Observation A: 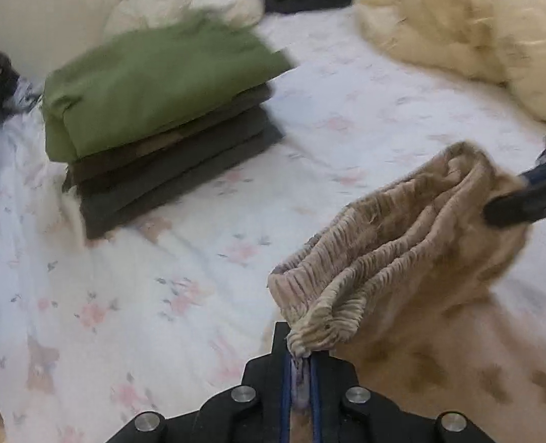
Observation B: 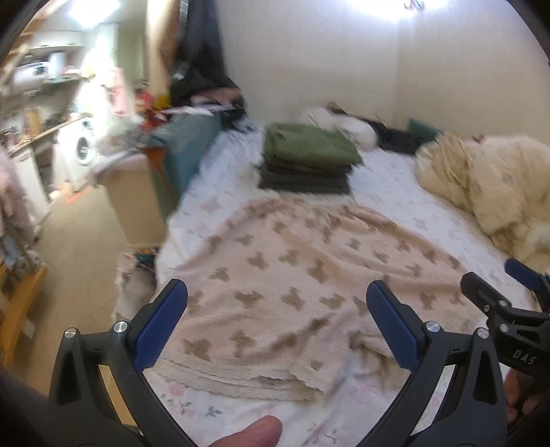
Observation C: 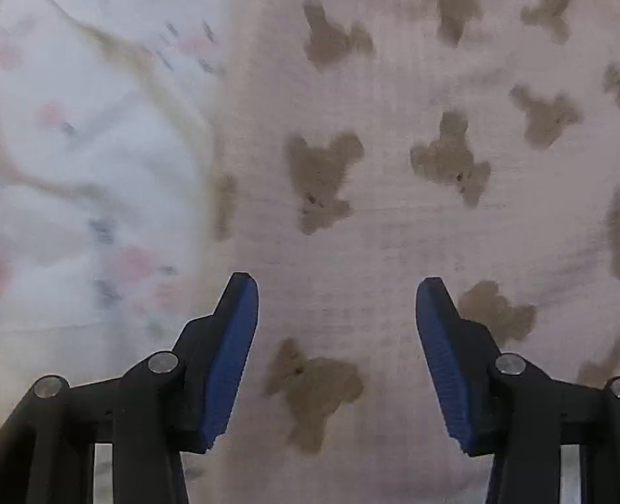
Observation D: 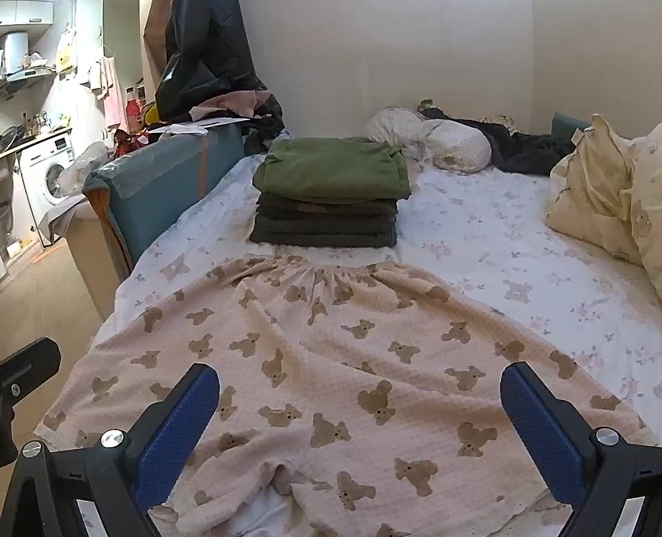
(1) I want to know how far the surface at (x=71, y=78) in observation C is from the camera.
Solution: 15.5 centimetres
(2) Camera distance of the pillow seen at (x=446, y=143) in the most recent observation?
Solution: 108.9 centimetres
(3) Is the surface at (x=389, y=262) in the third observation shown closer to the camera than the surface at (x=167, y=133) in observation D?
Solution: Yes
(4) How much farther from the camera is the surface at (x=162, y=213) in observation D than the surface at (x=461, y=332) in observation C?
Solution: 59.0 centimetres
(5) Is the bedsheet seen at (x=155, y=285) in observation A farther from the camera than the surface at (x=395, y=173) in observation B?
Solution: No
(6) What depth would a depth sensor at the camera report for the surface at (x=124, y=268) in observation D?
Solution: 57.5 centimetres
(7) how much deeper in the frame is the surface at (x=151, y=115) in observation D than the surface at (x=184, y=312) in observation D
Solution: 58.2 centimetres
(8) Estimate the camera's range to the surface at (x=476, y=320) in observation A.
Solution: 22.9 centimetres
